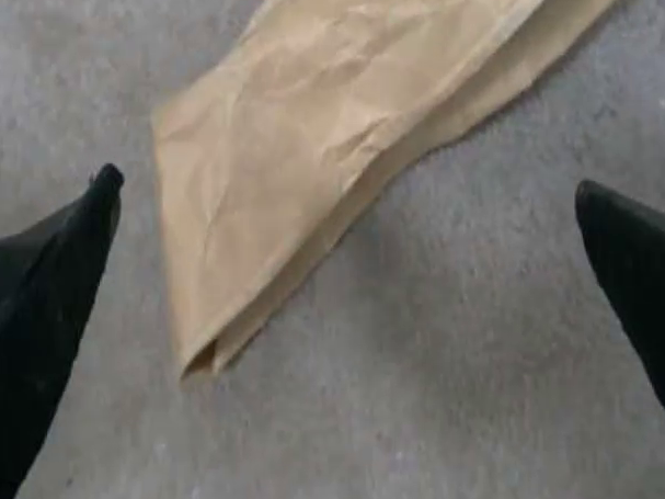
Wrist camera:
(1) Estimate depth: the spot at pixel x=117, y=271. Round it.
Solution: ~25 centimeters
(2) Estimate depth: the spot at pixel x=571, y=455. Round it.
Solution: ~19 centimeters
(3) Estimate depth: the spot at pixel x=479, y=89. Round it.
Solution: ~20 centimeters
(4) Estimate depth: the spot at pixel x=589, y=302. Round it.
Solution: ~20 centimeters
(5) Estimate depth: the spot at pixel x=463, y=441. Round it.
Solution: ~20 centimeters
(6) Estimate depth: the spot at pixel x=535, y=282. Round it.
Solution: ~21 centimeters
